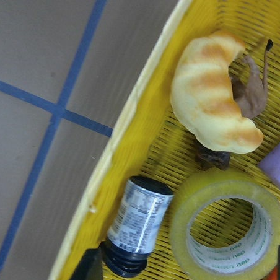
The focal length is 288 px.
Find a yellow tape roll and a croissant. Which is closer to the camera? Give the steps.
Yellow tape roll: pixel (184, 213), depth: about 26.7 cm
Croissant: pixel (211, 93), depth: about 22.9 cm
Comparison: 22.9 < 26.7
Closer to the camera: croissant
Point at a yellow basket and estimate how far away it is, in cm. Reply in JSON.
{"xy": [133, 118], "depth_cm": 24.1}
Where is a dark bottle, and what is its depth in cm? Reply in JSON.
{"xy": [138, 222], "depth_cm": 26.6}
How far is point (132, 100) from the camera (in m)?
0.236
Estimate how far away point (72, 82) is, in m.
0.295
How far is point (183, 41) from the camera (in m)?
0.244
